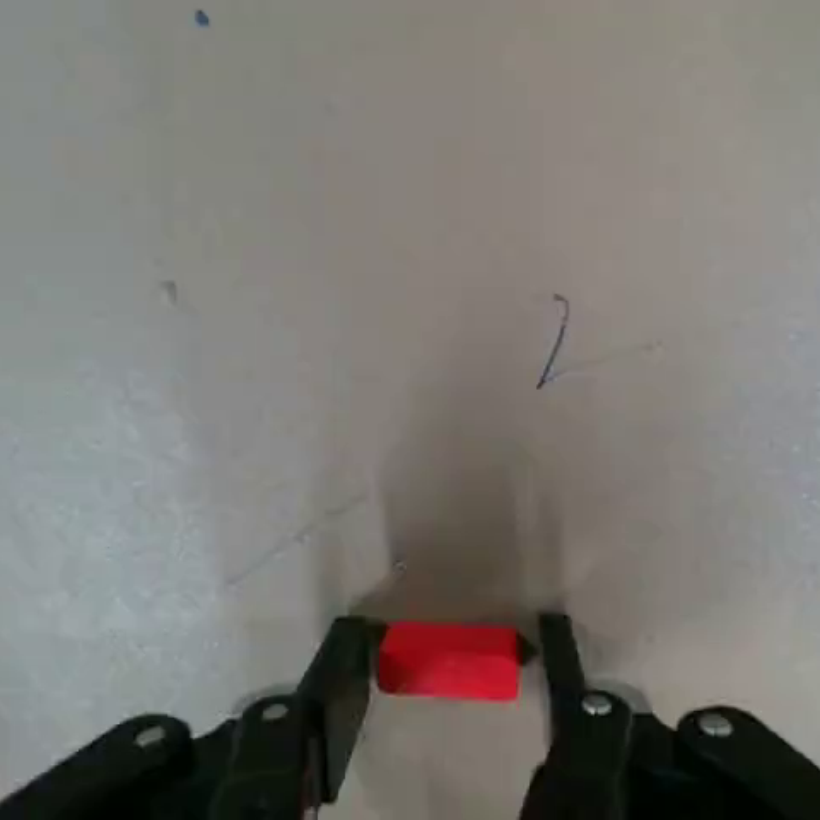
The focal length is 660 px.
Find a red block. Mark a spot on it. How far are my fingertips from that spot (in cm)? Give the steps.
Where the fingertips would meet: at (454, 644), depth ≈ 15.6 cm
Red block: at (460, 661), depth ≈ 14.3 cm
Forward = object depth - fingertip depth = 14.3 - 15.6 = -1.3 cm
Right of the fingertips ≈ 0.2 cm
Down from the fingertips ≈ -0.1 cm
Distance = sqrt(forward^2 + right^2 + down^2) = sqrt((-1.3)^2 + 0.2^2 + (-0.1)^2) = 1.3 cm
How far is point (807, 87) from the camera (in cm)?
12.7
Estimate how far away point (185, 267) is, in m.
0.142
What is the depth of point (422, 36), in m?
0.130
